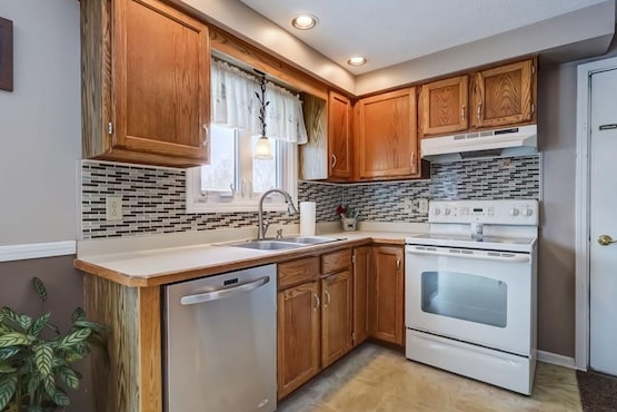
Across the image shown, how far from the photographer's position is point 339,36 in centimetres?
229

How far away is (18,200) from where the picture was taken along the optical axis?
1.37 metres

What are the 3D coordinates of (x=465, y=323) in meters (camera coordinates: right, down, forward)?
(1.04, 0.78, 2.21)

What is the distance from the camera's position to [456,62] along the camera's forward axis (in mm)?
2476

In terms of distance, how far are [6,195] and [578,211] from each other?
3313 millimetres

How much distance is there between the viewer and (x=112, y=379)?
1.33 metres

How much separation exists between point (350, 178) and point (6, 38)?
2410mm

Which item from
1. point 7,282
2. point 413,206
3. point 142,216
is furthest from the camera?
point 413,206

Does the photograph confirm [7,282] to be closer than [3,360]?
No

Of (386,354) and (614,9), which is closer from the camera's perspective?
(614,9)

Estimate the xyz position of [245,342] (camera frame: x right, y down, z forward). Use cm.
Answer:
(-31, 65, 155)

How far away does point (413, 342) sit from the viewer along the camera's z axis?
7.99 feet

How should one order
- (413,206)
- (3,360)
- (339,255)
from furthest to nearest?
(413,206)
(339,255)
(3,360)

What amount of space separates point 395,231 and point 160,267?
2.30 meters

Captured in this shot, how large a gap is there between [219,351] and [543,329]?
2.40m

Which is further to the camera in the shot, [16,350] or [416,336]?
[416,336]

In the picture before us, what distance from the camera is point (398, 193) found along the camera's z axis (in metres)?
3.12

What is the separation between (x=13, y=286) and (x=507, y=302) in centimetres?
261

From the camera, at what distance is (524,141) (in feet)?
7.30

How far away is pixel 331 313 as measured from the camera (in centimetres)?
223

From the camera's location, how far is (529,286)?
2.02 m

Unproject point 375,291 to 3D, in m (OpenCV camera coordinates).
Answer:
(0.54, 0.69, 2.66)

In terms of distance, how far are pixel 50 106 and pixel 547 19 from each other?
2856 mm
